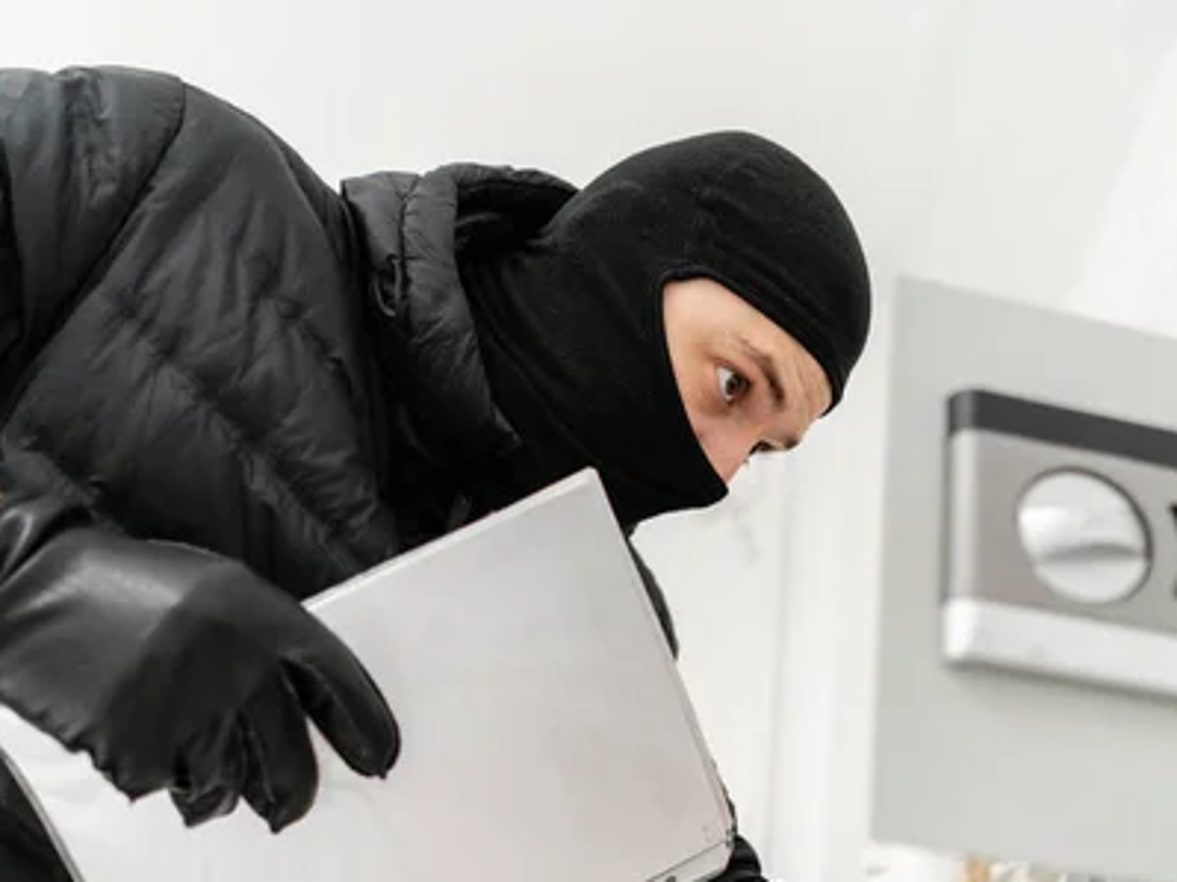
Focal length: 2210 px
Input: the round safe dial at (1084,538), width
Answer in centimeters. Roughly is fine. Write numbers in words.
Output: four centimetres
Input: Is the black balaclava at (617,308)'s width bigger than 10 centimetres? Reply YES or NO.
Output: YES
Input: Can you tell me whether the round safe dial at (1084,538) or the black balaclava at (617,308) is closer to the camera?
Output: the round safe dial
